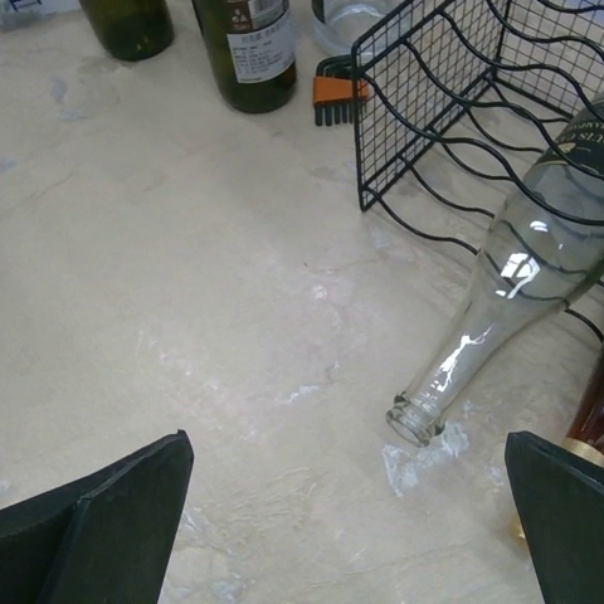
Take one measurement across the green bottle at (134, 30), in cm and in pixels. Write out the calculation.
True size ≈ 6.9 cm
Edges: (95, 30), (173, 30)
Size in the image = 173 − 95 = 78 px
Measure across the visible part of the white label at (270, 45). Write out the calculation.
True size ≈ 5.6 cm
Edges: (234, 65), (294, 33)
Size in the image = √((294 − 234)² + (65 − 33)²) = 68 px
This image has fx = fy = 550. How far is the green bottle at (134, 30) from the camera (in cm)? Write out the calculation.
Depth = focal length × true size ÷ size in the image = 550 × 6.9 ÷ 78 = 48.7 cm
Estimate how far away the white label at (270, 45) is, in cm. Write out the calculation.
Depth = focal length × true size ÷ size in the image = 550 × 5.6 ÷ 68 = 45.3 cm
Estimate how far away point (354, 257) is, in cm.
41.8
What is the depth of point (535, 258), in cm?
33.5
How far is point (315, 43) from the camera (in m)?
0.533
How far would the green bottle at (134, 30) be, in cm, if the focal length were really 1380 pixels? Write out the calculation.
Depth = focal length × true size ÷ size in the image = 1380 × 6.9 ÷ 78 = 122.1 cm
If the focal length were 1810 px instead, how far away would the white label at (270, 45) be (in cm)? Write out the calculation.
Depth = focal length × true size ÷ size in the image = 1810 × 5.6 ÷ 68 = 149.1 cm
